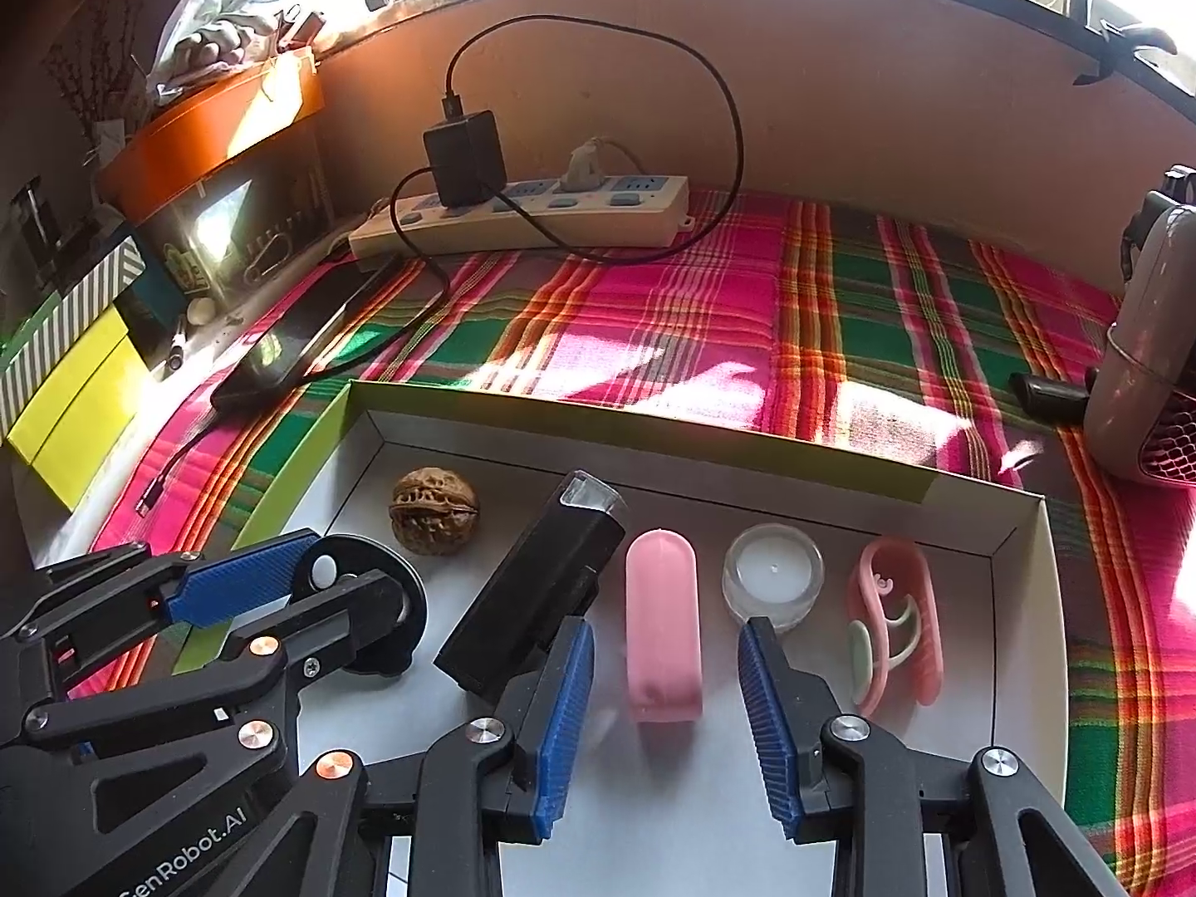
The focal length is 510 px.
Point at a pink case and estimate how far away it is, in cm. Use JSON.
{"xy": [663, 624], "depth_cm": 11.9}
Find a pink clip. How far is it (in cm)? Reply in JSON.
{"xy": [902, 620], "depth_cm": 12.3}
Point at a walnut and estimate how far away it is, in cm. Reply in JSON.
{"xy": [434, 512], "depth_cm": 14.3}
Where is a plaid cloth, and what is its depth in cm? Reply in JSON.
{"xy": [665, 321], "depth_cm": 23.3}
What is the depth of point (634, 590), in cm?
12.3
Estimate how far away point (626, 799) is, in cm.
11.5
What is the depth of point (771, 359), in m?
0.212
